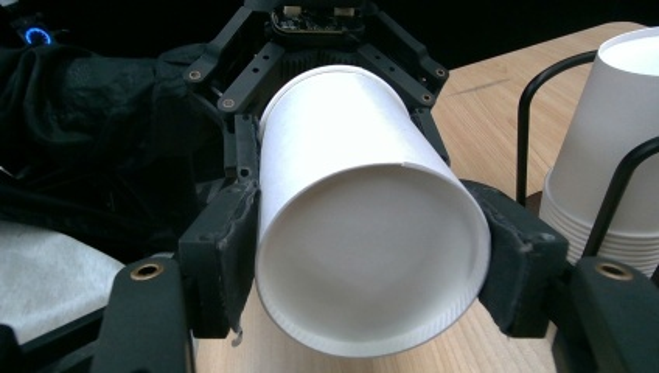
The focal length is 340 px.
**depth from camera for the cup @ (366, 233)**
7.6 cm

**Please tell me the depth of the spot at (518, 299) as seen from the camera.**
7.0 cm

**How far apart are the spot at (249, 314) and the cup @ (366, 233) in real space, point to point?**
23.8 cm

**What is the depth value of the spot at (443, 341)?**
22.6 cm

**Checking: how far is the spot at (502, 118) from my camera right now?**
39.0 cm

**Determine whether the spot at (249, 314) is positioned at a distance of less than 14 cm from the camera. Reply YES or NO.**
NO

